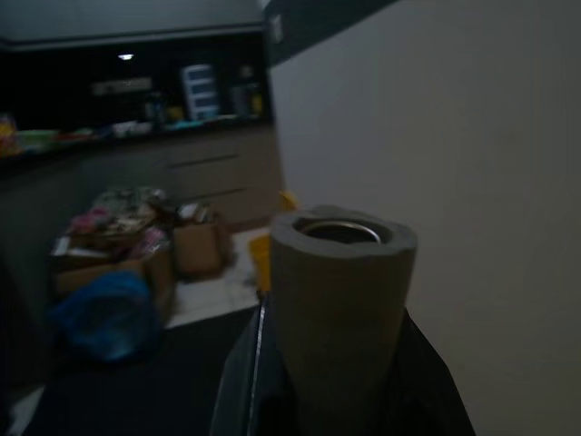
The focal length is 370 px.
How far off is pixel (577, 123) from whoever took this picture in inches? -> 13.4 in
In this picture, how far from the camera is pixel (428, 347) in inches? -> 2.8 in
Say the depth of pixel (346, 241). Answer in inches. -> 2.9 in
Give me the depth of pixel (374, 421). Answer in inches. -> 2.6 in
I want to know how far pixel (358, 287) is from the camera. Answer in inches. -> 2.4 in
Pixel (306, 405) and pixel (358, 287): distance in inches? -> 0.9 in
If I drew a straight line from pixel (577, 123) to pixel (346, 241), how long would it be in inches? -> 15.0 in
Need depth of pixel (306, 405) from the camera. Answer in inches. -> 2.6 in
